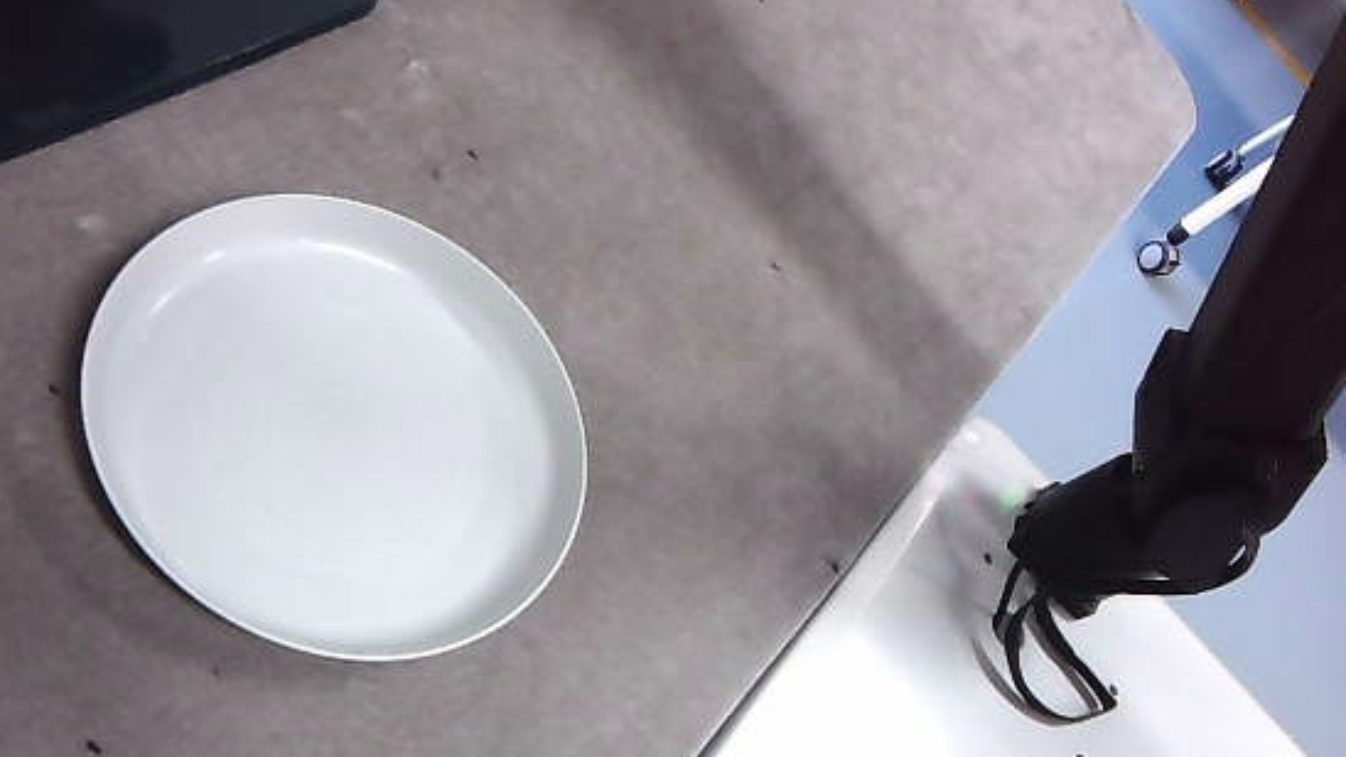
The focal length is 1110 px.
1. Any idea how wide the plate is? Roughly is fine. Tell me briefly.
Width-wise, the plate comes in at 19 centimeters.
